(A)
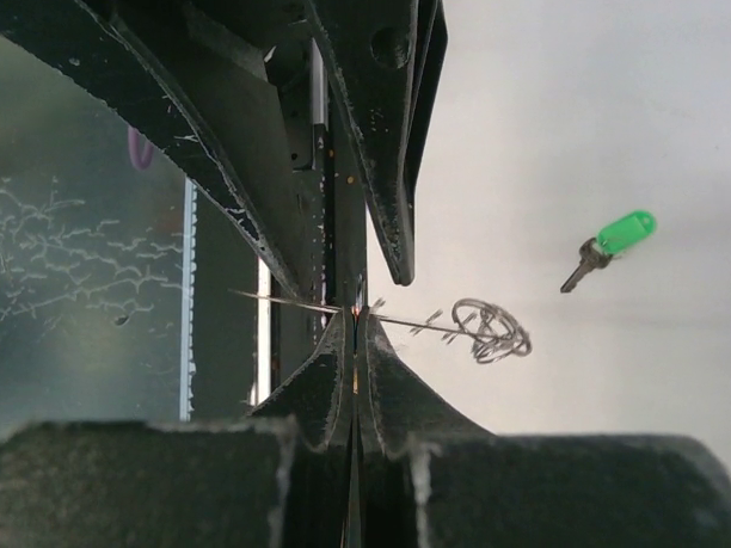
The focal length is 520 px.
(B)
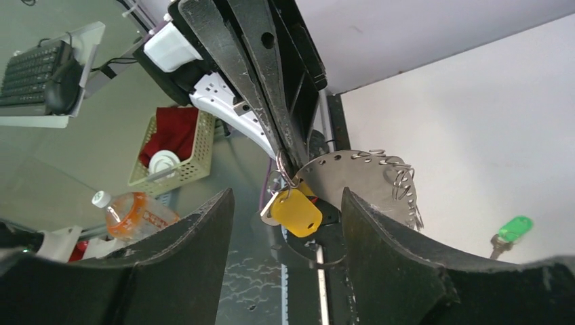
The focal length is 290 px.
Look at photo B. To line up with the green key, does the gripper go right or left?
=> right
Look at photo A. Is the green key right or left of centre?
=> right
